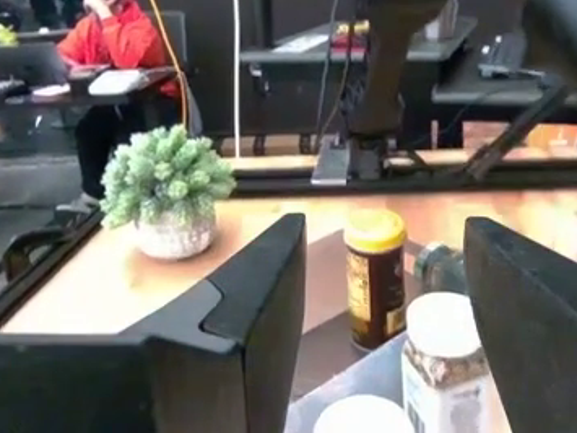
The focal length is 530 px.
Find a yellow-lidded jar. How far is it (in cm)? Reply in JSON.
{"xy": [373, 277], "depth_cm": 40.9}
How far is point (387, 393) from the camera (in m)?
0.332
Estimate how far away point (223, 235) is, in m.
0.662
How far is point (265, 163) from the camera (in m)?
0.882
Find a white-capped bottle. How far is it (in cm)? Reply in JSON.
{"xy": [441, 358], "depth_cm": 29.5}
